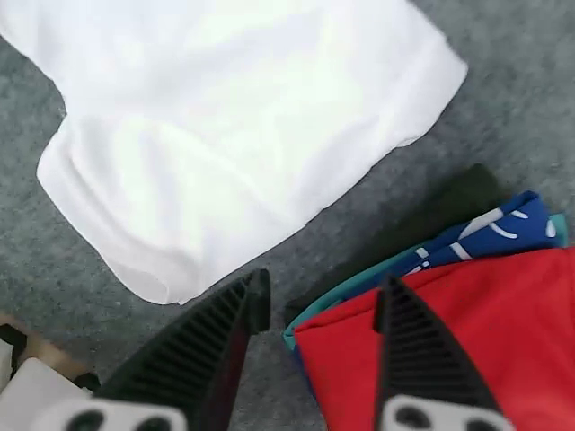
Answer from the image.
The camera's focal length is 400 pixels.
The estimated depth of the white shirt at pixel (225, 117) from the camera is 8.9 inches.
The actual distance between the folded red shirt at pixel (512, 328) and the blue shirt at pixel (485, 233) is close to 2.1 inches.
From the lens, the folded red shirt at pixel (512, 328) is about 8.7 inches away.
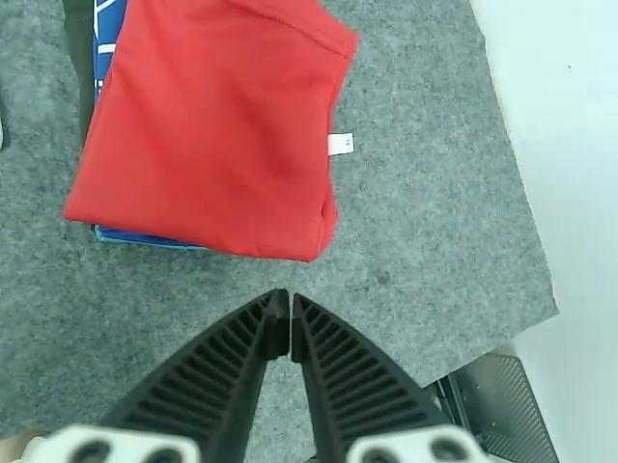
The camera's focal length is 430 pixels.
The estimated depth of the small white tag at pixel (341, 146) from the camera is 10.8 inches.
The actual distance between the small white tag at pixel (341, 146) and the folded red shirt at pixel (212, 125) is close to 3.1 inches.
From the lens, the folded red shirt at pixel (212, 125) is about 10.1 inches away.
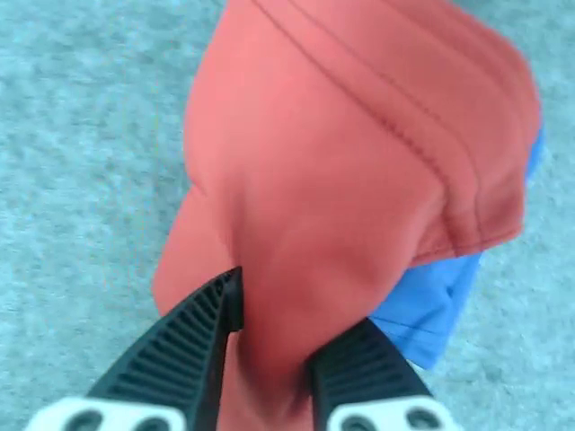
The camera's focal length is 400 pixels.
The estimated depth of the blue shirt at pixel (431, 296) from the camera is 8.7 inches.
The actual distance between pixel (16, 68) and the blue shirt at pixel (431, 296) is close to 10.4 inches.
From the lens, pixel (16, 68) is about 8.9 inches away.
